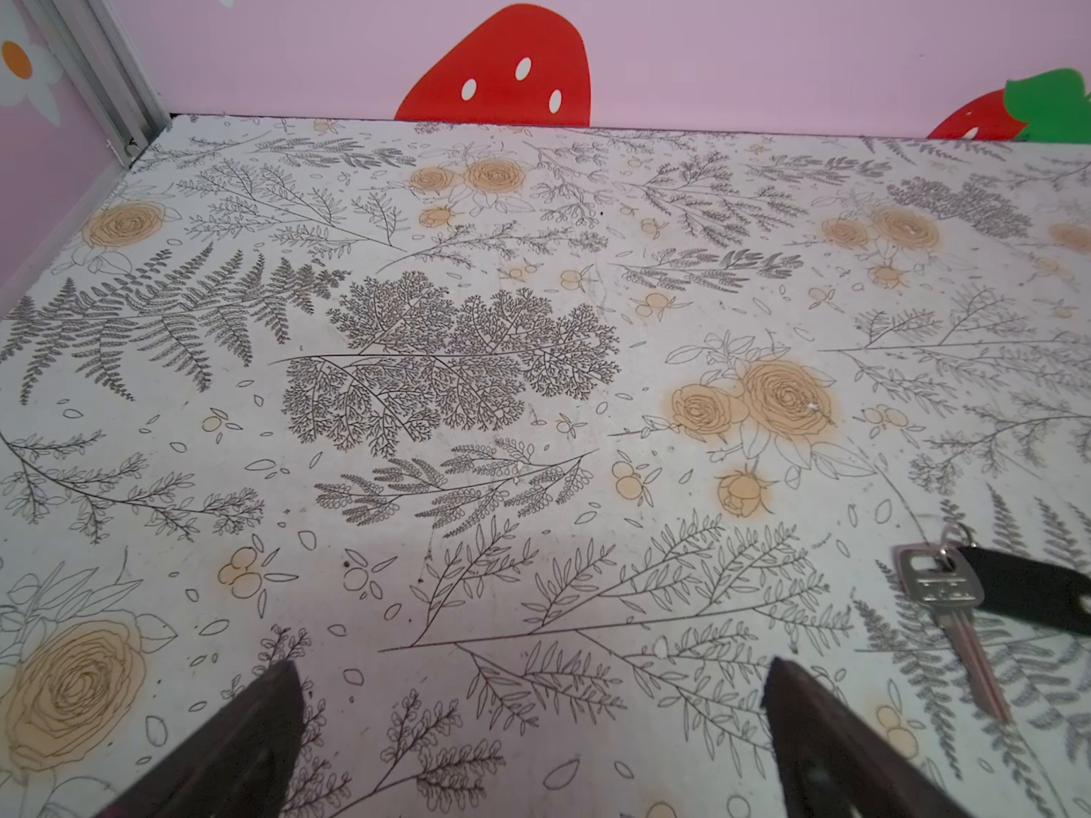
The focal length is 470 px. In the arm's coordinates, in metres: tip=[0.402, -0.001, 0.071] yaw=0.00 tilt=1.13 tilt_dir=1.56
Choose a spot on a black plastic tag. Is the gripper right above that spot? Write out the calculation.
Black plastic tag: pixel (1037, 592)
Going straight down, the gripper lands at: (531, 731)
Error right in the image ≈ 0.177 m
Error up in the image ≈ 0.036 m
Image right, in the arm's axes = (cos(yaw), sin(yaw)) = (cos(0.00), sin(0.00)) = (1.000, 0.000)
Image up, in the arm's axes = (-sin(yaw), cos(yaw)) = (0.000, 1.000)
Move = error right × image right + error up × image up = 0.177 × (1.000, 0.000) + 0.036 × (0.000, 1.000) = (0.177, 0.036) m
New position = tip + move = (0.402, -0.001) + (0.177, 0.036) = (0.579, 0.035) m
Length of the move = √(0.177² + 0.036²) = 0.181 m
Lined up (within 0.02 m)? 0.181 ≥ 0.02, so no
